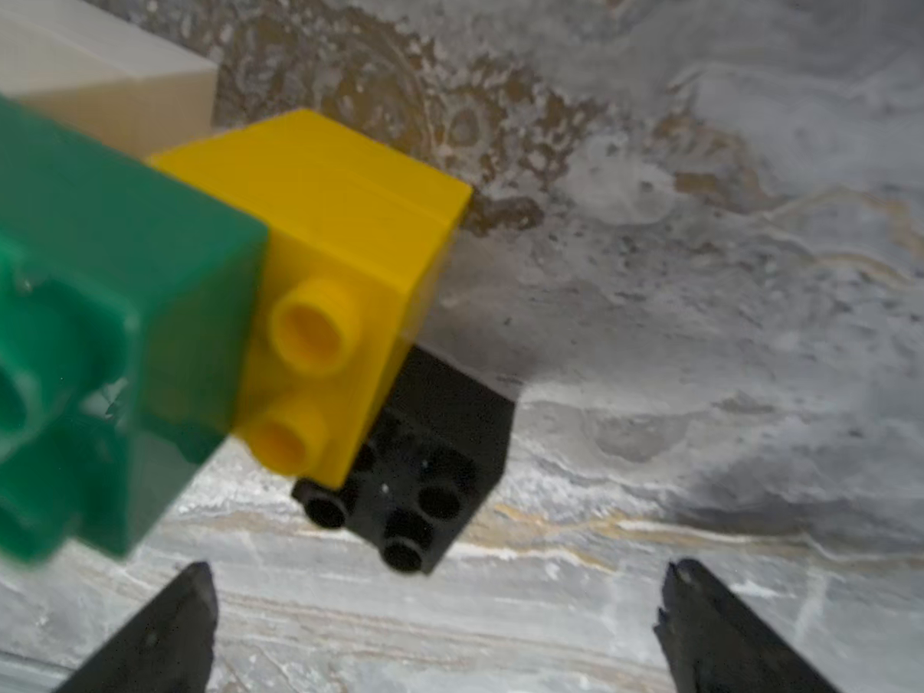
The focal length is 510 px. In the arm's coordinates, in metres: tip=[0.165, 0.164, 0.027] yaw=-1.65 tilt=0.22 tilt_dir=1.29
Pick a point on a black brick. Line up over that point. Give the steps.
Black brick: at (420, 478)
Spot straight below the gripper: (454, 576)
Gap right in the image ≈ -0.006 m
Gap up in the image ≈ 0.022 m
Image right, in the arm's axes = (cos(yaw), sin(yaw)) = (cos(-1.65), sin(-1.65)) = (-0.079, -0.997)
Image up, in the arm's axes = (-sin(yaw), cos(yaw)) = (0.997, -0.079)
Move = gap right · image right + gap up · image up = -0.006 · (-0.079, -0.997) + 0.022 · (0.997, -0.079) = (0.022, 0.004) m
New position = tip + move = (0.165, 0.164) + (0.022, 0.004) = (0.187, 0.168) m
Length of the move = √(0.022² + 0.004²) = 0.022 m
Already lined up (within 0.02 m)? 0.022 ≥ 0.02, so no
